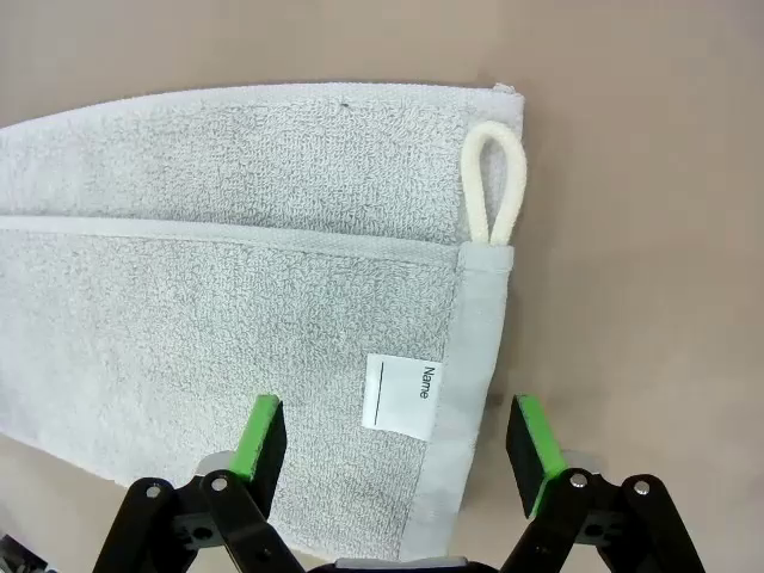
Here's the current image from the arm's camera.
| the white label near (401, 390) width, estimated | 2.8 cm |
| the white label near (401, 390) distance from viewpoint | 16.0 cm |
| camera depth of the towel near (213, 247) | 15.0 cm |
